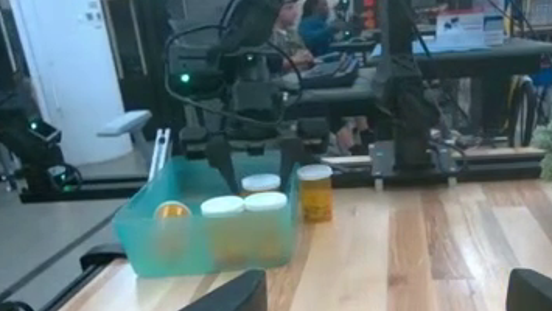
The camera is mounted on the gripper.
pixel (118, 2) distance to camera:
370 cm
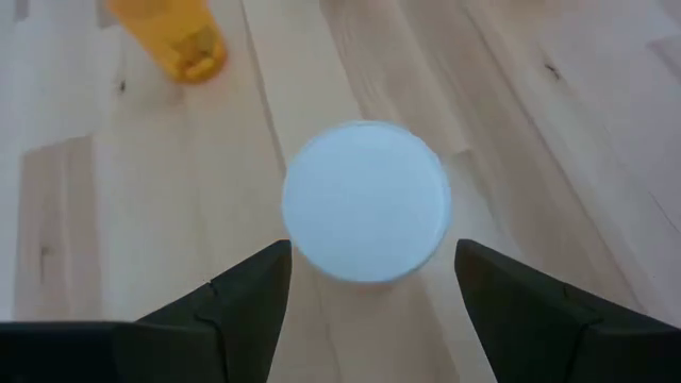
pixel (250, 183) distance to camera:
17 cm
